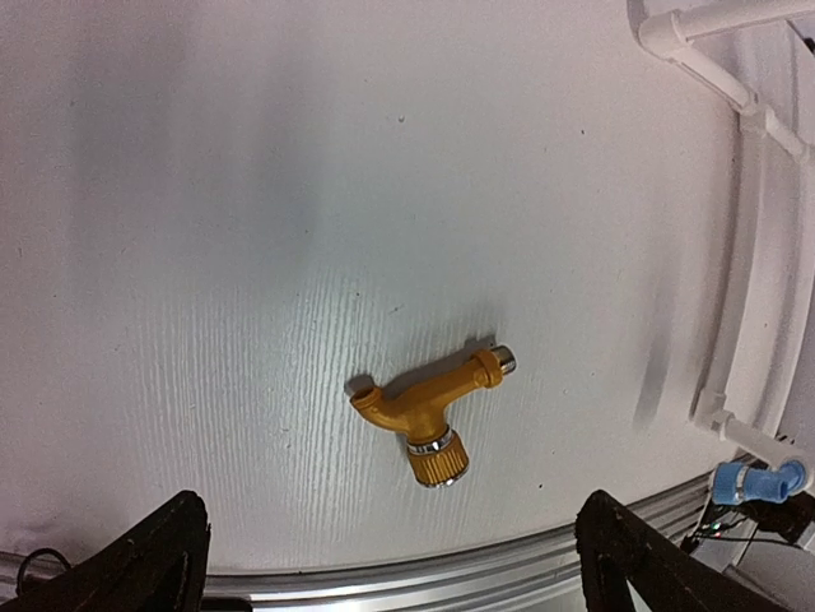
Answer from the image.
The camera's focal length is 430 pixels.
(1) Asked which side of the blue faucet at (x=751, y=482) the brass-gold faucet at (x=427, y=408) is on, which answer would be a lie, left or right?
Solution: Right.
(2) Would denying that the blue faucet at (x=751, y=482) is to the left of the brass-gold faucet at (x=427, y=408) be a mistake?
Solution: No.
